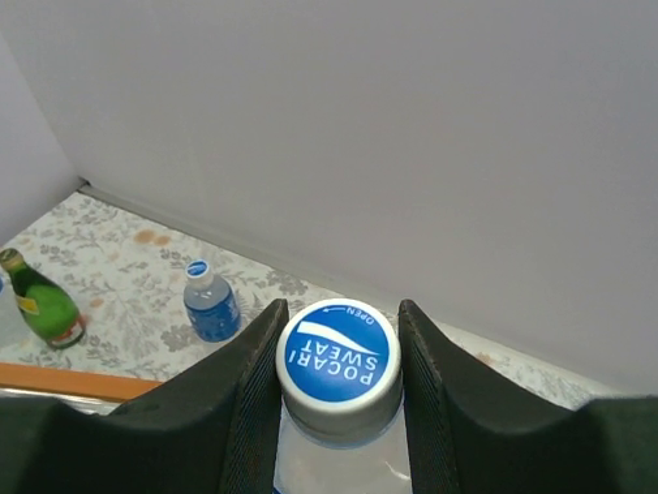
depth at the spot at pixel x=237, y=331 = 699 mm
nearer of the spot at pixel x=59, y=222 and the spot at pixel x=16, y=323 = The spot at pixel x=16, y=323
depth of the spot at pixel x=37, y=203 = 1081 mm
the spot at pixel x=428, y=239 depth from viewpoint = 717 mm
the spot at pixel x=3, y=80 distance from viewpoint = 946 mm
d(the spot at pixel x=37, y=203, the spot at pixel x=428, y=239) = 834 mm
